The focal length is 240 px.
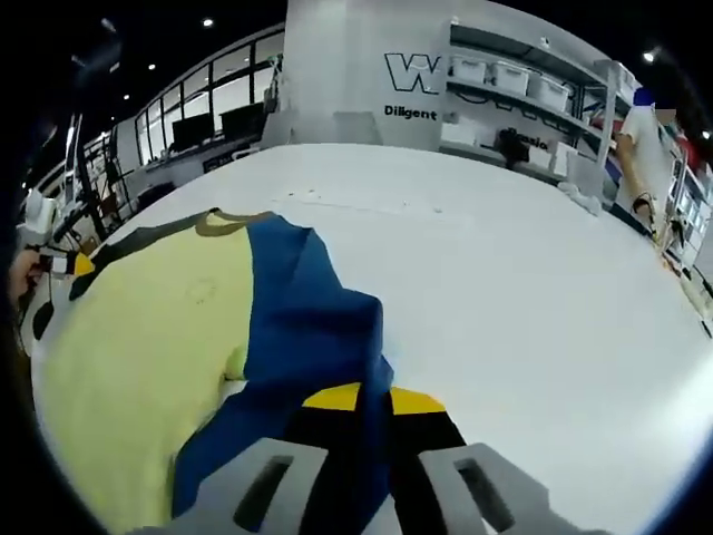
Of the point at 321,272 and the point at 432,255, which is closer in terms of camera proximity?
the point at 321,272

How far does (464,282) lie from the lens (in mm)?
196

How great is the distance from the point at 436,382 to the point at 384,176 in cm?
45.3

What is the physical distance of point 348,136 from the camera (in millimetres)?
1791

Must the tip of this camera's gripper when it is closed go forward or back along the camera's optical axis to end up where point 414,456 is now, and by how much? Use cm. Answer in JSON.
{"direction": "back", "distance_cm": 7.3}

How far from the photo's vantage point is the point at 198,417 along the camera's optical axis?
0.316 ft

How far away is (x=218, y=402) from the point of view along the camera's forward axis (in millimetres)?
107

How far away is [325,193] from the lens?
415 mm

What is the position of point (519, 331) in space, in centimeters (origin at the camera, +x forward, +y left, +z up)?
(14.8, -11.3, -3.9)

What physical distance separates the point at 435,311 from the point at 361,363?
0.248ft

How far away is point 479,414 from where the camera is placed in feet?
0.355

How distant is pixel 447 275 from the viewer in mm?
205

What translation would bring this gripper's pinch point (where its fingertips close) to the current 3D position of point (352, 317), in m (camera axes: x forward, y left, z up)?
(0.021, 0.022, 0.031)

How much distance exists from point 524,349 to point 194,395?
0.224m

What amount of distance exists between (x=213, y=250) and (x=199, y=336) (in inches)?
4.63

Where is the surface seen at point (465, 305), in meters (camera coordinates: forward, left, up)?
(0.175, -0.076, -0.021)

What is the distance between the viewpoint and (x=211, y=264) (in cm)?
19.7

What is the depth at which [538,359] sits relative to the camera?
126 mm

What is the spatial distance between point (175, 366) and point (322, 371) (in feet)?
0.360

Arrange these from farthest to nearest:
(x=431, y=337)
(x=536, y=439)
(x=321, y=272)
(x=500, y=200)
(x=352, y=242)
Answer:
1. (x=500, y=200)
2. (x=352, y=242)
3. (x=321, y=272)
4. (x=431, y=337)
5. (x=536, y=439)

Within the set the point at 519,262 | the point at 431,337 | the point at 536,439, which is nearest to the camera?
the point at 536,439

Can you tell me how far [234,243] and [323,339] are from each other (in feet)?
0.537

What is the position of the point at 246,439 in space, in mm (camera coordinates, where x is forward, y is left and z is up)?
(92, 65, -86)

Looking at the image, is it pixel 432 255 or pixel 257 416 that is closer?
pixel 257 416

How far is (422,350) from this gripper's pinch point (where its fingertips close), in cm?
3.3

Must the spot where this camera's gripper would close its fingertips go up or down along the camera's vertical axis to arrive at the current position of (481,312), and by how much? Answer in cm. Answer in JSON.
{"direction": "up", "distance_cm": 2.9}

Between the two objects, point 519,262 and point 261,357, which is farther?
point 519,262
